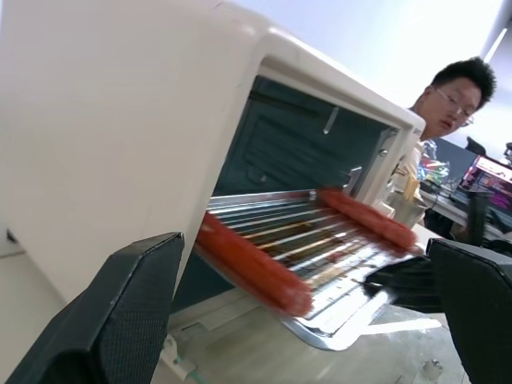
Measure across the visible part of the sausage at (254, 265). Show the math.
Actual size ≈ 2.2 cm
Edges: (240, 286), (264, 252)
Size in pixels = √((264 - 240)² + (286 - 252)²) = 42 px
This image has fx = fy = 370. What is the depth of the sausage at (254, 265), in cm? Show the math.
Distance = focal length · actual size / size in pixels = 370 · 2.2 / 42 = 19.4 cm
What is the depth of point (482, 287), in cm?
7.7
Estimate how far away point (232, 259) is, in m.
0.196
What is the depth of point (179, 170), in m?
0.162
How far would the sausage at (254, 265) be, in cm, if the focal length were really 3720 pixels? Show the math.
Distance = focal length · actual size / size in pixels = 3720 · 2.2 / 42 = 194.9 cm
